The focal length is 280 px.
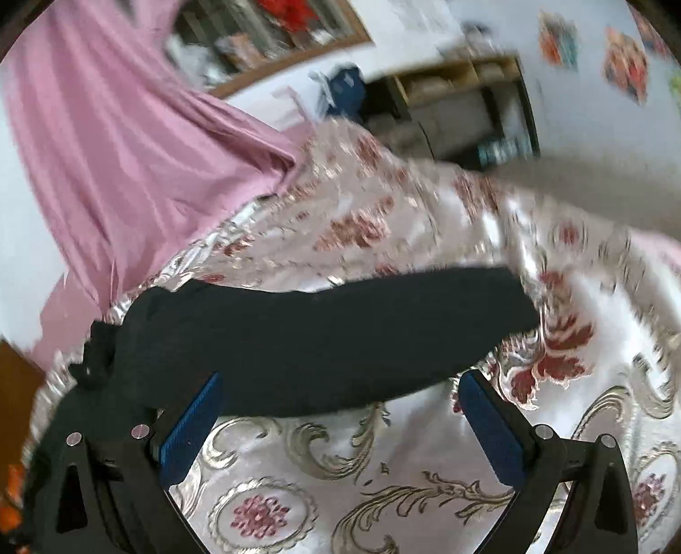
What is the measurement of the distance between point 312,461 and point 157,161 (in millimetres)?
1091

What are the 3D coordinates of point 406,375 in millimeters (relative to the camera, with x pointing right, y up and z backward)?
(53, -78, -206)

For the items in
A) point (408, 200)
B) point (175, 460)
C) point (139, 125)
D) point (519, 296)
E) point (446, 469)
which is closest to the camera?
point (175, 460)

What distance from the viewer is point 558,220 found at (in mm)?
267

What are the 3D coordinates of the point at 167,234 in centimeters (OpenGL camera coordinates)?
(-74.2, 19.4, -101.5)

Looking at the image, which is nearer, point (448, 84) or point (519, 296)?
point (519, 296)

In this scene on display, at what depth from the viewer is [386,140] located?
0.82 metres

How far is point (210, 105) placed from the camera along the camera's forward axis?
0.77 metres

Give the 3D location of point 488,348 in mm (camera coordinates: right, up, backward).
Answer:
(121, -57, -198)

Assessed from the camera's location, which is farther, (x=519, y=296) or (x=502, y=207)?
(x=502, y=207)

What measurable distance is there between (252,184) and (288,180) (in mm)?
177

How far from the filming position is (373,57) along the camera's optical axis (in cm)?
108.1

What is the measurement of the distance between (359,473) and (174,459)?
167 millimetres

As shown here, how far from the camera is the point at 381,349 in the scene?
0.23 m

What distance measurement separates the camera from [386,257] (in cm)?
39.4

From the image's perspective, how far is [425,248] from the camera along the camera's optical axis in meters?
0.38

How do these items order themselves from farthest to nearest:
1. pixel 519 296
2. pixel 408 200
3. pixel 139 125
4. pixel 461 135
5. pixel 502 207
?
1. pixel 461 135
2. pixel 139 125
3. pixel 408 200
4. pixel 502 207
5. pixel 519 296

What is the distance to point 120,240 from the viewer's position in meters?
0.87

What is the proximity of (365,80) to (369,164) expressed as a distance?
480 millimetres

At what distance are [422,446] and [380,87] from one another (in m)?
1.08

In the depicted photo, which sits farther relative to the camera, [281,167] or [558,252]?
[281,167]

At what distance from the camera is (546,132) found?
4.202 ft

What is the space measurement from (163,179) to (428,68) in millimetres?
1154
